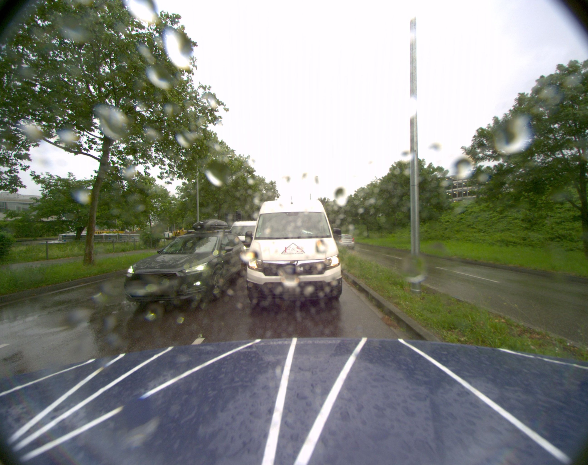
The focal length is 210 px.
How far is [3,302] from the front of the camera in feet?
17.3

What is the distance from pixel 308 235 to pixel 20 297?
26.5 ft

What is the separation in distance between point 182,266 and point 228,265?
1.45 metres

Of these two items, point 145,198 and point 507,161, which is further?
point 145,198

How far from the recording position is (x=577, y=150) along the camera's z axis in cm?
781

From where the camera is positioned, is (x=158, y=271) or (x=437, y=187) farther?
(x=437, y=187)

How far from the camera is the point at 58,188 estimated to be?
897 inches

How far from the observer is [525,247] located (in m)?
14.6

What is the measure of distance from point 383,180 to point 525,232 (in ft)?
41.3

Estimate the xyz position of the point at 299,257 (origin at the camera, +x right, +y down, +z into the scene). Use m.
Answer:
(0.09, 0.43, 4.01)

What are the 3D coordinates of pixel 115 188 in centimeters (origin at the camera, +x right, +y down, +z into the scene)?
(-975, -252, 1121)

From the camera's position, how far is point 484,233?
2046 cm

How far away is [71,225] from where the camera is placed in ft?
78.3

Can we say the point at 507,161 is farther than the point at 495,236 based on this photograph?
No

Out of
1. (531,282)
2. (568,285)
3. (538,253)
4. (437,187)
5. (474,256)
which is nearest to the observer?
(568,285)

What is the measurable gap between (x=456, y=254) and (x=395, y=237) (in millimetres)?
21250

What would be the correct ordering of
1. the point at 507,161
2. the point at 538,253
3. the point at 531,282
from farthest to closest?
the point at 538,253 → the point at 507,161 → the point at 531,282

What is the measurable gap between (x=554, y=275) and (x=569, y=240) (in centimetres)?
945

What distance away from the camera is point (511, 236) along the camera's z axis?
17.2 metres

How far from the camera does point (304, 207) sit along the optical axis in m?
5.66

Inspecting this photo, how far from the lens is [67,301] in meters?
5.63

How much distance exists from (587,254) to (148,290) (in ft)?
57.8

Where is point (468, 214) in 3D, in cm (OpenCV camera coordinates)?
(2247, -267, 2677)
